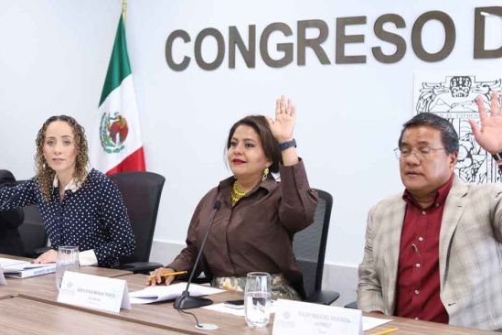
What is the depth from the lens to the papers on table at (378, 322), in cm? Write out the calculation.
Edges: (362, 320), (391, 320)
True span across the view ≈ 7.7 cm
Apparent span = 391 - 362 = 29 px
Focal length ≈ 740 px
Depth = focal length × true span / apparent span = 740 × 7.7 / 29 = 196.5 cm
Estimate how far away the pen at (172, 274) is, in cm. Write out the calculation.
Edges: (160, 275), (187, 273)
True span across the view ≈ 9.0 cm
Apparent span = √((187 - 160)² + (275 - 273)²) = 27 px
Depth = focal length × true span / apparent span = 740 × 9.0 / 27 = 246.7 cm
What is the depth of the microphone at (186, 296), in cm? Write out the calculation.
Edges: (221, 201), (176, 309)
True span across the view ≈ 34.0 cm
Apparent span = √((221 - 176)² + (309 - 201)²) = 117 px
Depth = focal length × true span / apparent span = 740 × 34.0 / 117 = 215.0 cm
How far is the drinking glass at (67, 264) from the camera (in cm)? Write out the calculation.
Edges: (58, 246), (58, 290)
True span across the view ≈ 13.6 cm
Apparent span = 290 - 246 = 44 px
Depth = focal length × true span / apparent span = 740 × 13.6 / 44 = 228.7 cm
